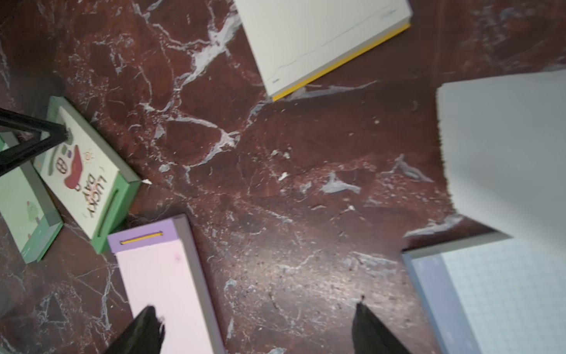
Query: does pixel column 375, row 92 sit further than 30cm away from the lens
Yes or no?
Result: No
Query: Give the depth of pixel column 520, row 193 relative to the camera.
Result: I'd estimate 15cm.
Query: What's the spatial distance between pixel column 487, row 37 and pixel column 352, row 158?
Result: I get 9cm.
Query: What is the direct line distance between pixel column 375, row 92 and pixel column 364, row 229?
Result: I get 8cm.
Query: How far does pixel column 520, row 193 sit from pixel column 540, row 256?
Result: It comes to 3cm.
